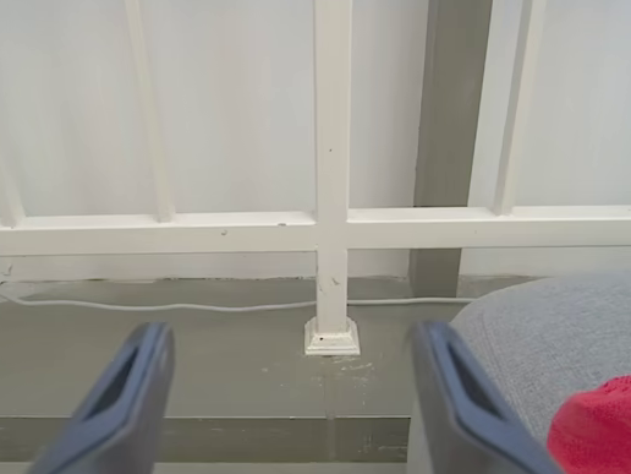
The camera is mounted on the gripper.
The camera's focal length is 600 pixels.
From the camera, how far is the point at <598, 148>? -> Estimated at 0.942 m.
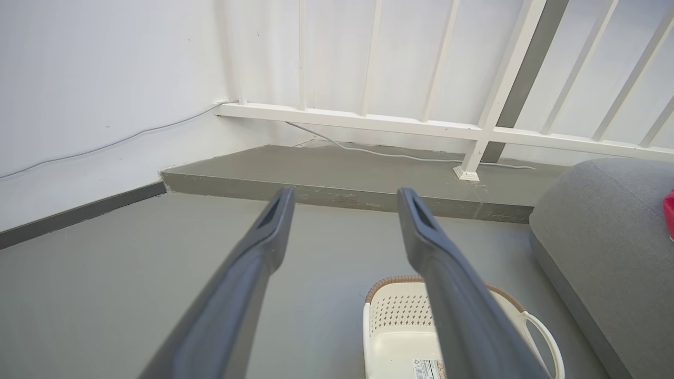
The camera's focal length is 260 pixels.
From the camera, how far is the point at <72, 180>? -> Estimated at 0.635 m.
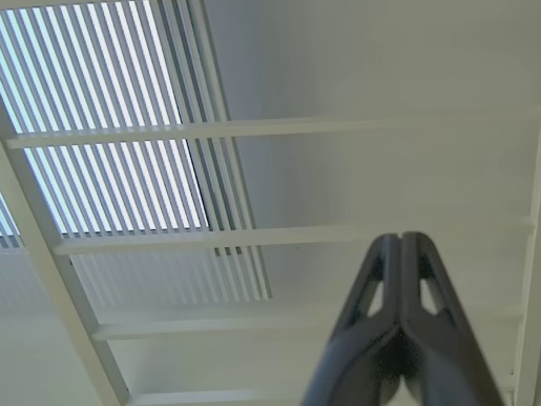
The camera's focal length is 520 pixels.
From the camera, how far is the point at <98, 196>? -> Estimated at 1.114 m.
